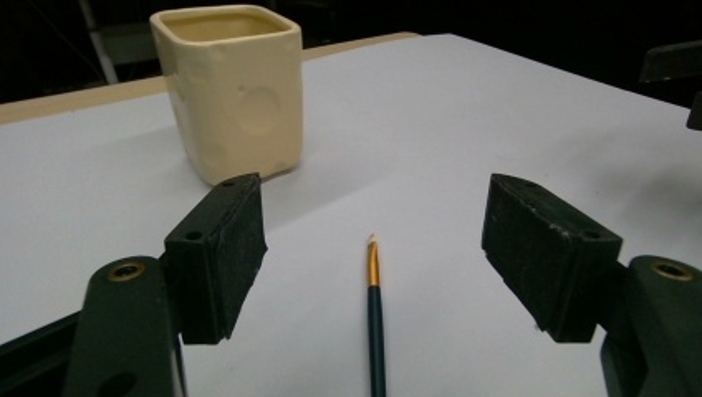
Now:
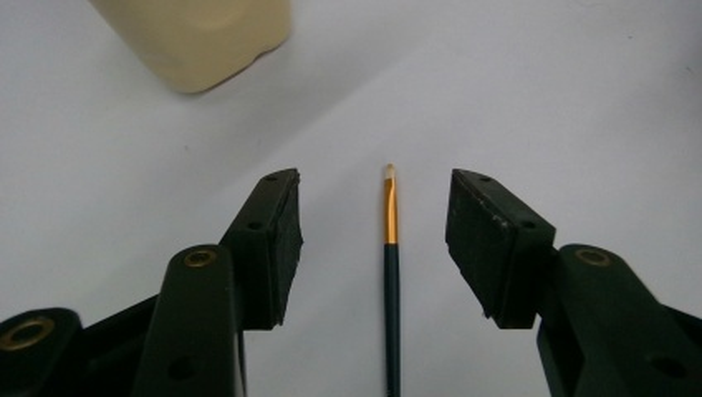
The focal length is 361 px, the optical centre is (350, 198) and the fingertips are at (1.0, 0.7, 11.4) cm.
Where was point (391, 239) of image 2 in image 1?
[373, 281]
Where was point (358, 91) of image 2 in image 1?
[347, 196]
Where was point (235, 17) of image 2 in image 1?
[267, 130]
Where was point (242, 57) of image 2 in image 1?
[265, 165]
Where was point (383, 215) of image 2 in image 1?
[366, 269]
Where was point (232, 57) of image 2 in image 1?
[259, 162]
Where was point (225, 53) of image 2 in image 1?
[254, 157]
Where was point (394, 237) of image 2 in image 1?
[376, 280]
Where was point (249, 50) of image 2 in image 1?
[271, 161]
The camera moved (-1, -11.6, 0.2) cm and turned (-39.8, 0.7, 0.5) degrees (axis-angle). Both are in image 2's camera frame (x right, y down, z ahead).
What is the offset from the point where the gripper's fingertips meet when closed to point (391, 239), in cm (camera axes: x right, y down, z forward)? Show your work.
Match in image 1: (373, 281)
Lens distortion: small
Without the rotation = (373, 281) rotated by (39.8, -0.7, -0.5) degrees = (370, 15)
Disparity in y = 15 - 239 = -224 px
Pixels from centre = 15 - 198 = -183 px
Depth = (focal length * move down - pixels from centre * move ahead) / disparity = (361 * (-11.6) - (-183) * 0.2) / (-224) = (-4187.6 - (-36.6)) / (-224) = -4151 / (-224) = 18.5 cm
Right of the camera = (x - centre x) * depth / focal length = (391 - 350) * 18.5 / 361 = 2.1 cm
Down from the camera = (y - centre y) * depth / focal length = (239 - 198) * 18.5 / 361 = 2.1 cm
Offset = (right, down, depth) - fingertips = (2.1, 2.1, 18.5) - (1.0, 0.7, 11.4) = (1.1, 1.4, 7.1) cm
Is that point where the fingertips would close? no
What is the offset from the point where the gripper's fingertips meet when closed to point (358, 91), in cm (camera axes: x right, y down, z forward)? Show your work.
Match in image 1: (347, 196)
Lens distortion: small
Without the rotation = (347, 196) rotated by (39.8, -0.7, -0.5) degrees = (339, -106)
Disparity in y = -106 - 91 = -197 px
Pixels from centre = -106 - 198 = -304 px
Depth = (focal length * move down - pixels from centre * move ahead) / disparity = (361 * (-11.6) - (-304) * 0.2) / (-197) = (-4187.6 - (-60.8)) / (-197) = -4126.8 / (-197) = 20.9 cm
Right of the camera = (x - centre x) * depth / focal length = (358 - 350) * 20.9 / 361 = 0.5 cm
Down from the camera = (y - centre y) * depth / focal length = (91 - 198) * 20.9 / 361 = -6.2 cm
Offset = (right, down, depth) - fingertips = (0.5, -6.2, 20.9) - (1.0, 0.7, 11.4) = (-0.5, -6.9, 9.5) cm
Is that point where the fingertips would close? no
